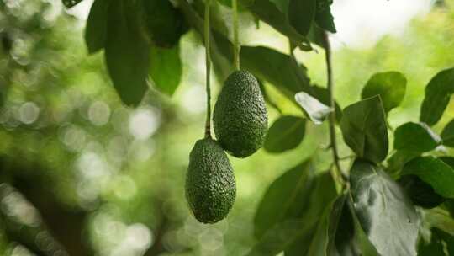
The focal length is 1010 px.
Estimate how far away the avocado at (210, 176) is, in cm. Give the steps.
Edge pixels: (209, 138), (209, 224)
Physical size ≈ 9.0 cm
Size in the image = 224 − 138 = 86 px
Distance = focal length × physical size / size in the image = 1010 × 9.0 / 86 = 105.7 cm
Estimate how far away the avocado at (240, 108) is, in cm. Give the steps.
Edge pixels: (241, 69), (241, 158)
Physical size ≈ 9.5 cm
Size in the image = 158 − 69 = 89 px
Distance = focal length × physical size / size in the image = 1010 × 9.5 / 89 = 107.8 cm
